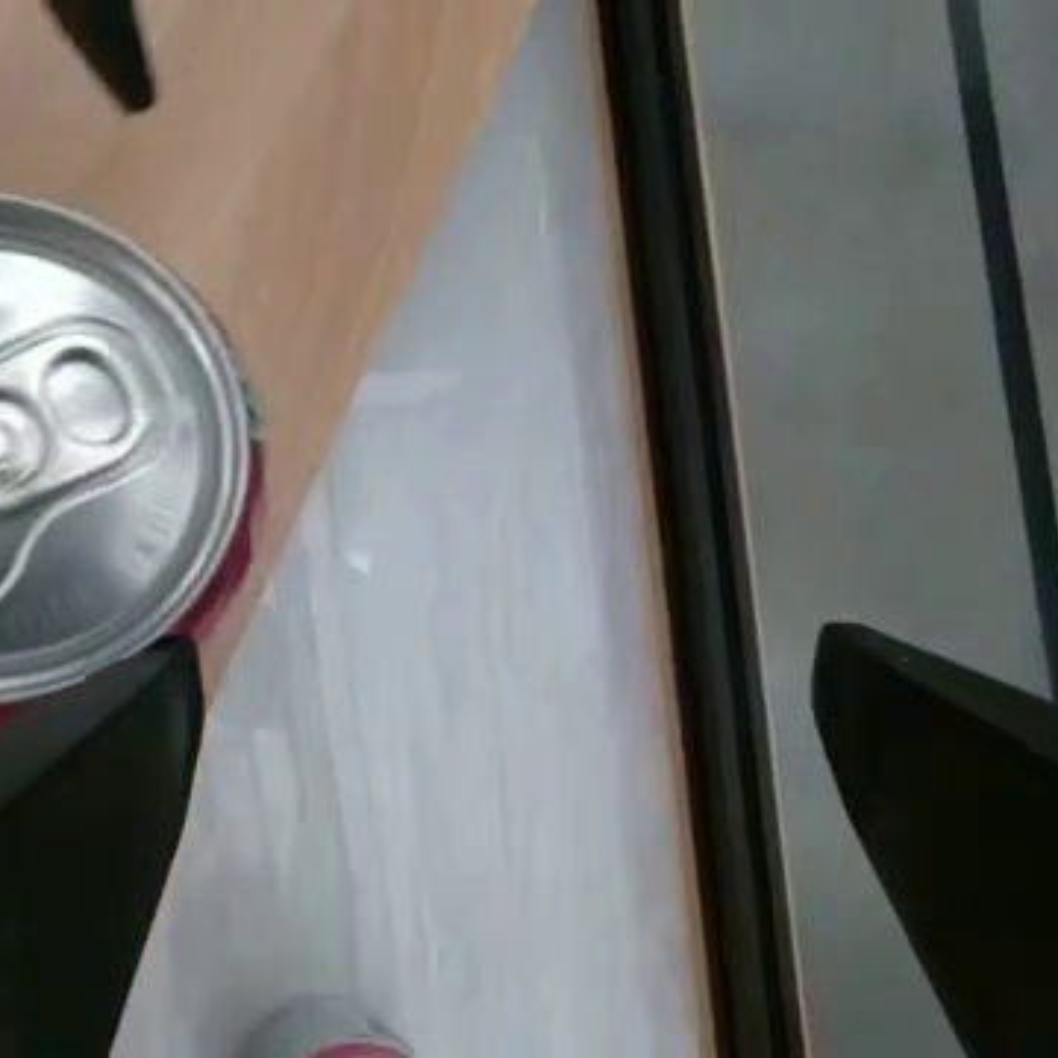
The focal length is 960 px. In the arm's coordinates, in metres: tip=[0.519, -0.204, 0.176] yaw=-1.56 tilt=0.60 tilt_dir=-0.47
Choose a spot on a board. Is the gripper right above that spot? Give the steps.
Board: pixel (327, 177)
Where the gripper would land: (262, 687)
Offset right in the image ≈ 0.003 m
Offset up in the image ≈ 0.129 m
Image right, in the arm's axes = (cos(yaw), sin(yaw)) = (cos(-1.56), sin(-1.56)) = (0.011, -1.000)
Image up, in the arm's axes = (-sin(yaw), cos(yaw)) = (1.000, 0.011)
Move = offset right * image right + offset up * image up = 0.003 * (0.011, -1.000) + 0.129 * (1.000, 0.011) = (0.129, -0.002) m
Target = tip + move = (0.519, -0.204) + (0.129, -0.002) = (0.648, -0.206) m
Distance to move = sqrt(0.129^2 + (-0.002)^2) = 0.129 m
Lined up (within 0.02 m)? 0.129 >= 0.02, so no
